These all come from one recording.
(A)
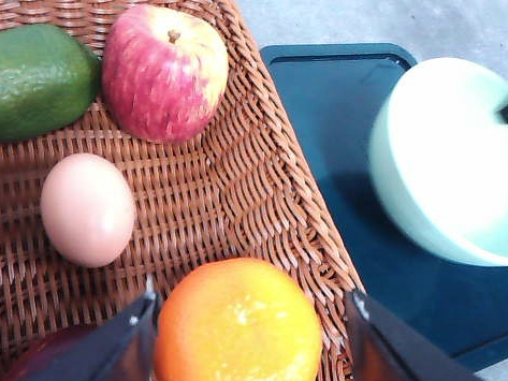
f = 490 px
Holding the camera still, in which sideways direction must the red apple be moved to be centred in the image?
right
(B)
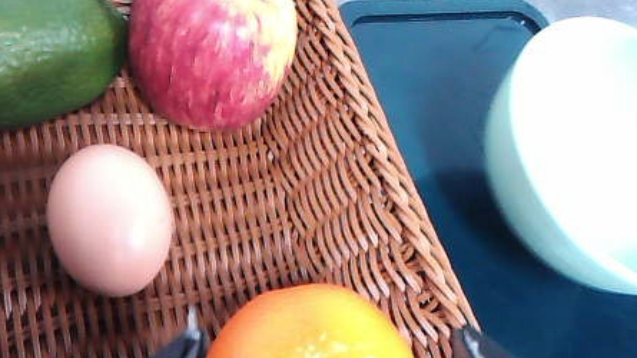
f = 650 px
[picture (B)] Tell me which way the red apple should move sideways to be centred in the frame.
right
